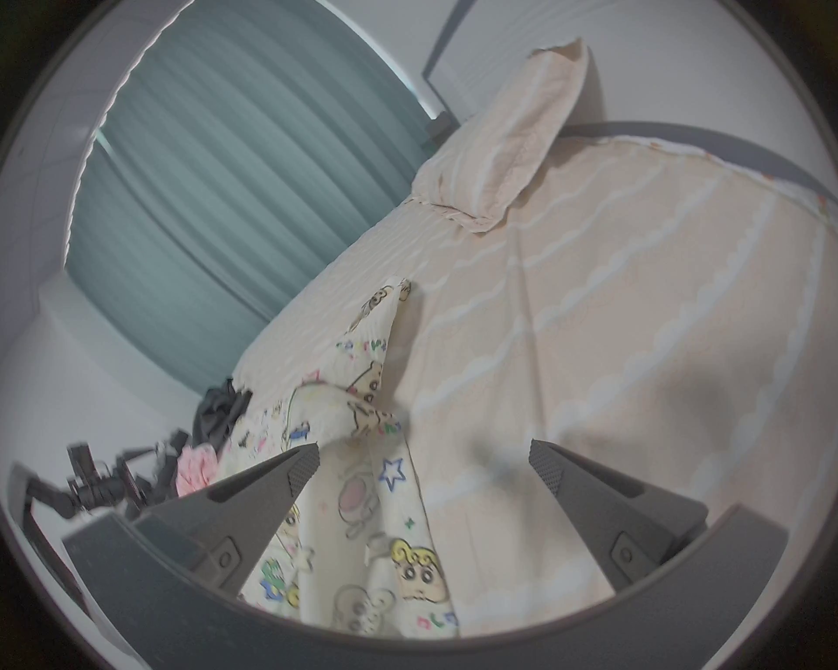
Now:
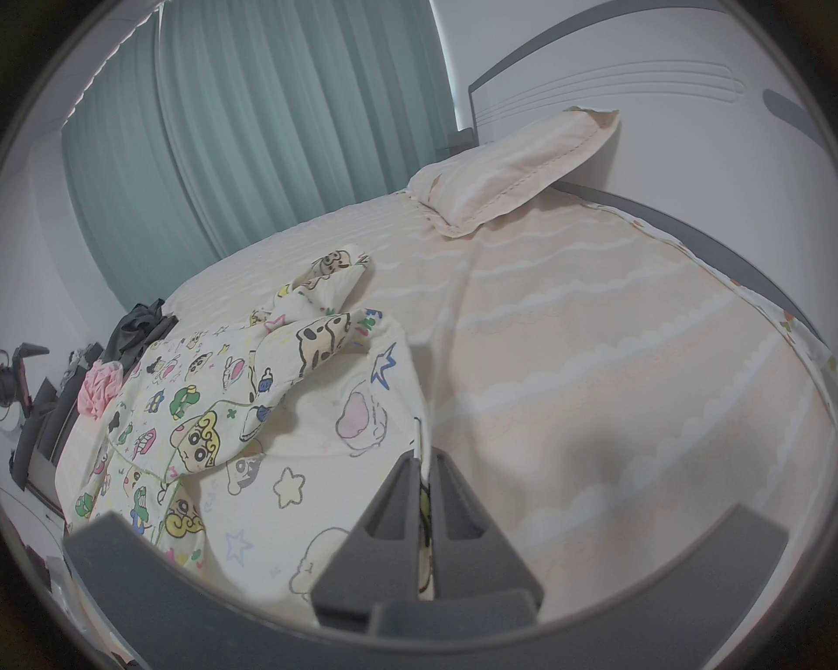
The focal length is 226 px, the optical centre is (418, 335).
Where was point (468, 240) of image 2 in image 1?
[502, 228]
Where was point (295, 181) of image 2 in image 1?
[307, 229]
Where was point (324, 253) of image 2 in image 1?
[367, 292]
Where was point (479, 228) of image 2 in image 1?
[507, 211]
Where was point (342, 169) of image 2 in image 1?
[344, 201]
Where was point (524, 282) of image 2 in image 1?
[580, 256]
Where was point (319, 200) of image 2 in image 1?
[336, 237]
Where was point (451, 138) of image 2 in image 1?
[430, 129]
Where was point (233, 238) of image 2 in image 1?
[272, 299]
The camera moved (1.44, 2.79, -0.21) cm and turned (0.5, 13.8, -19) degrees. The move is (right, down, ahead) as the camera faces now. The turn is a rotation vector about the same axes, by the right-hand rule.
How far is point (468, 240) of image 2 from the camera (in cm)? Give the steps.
In image 1: (502, 228)
Lens distortion: too large to triangulate
Depth: about 31.7 cm
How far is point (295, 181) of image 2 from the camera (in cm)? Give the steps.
In image 1: (307, 229)
Lens distortion: too large to triangulate
Depth: about 109.8 cm
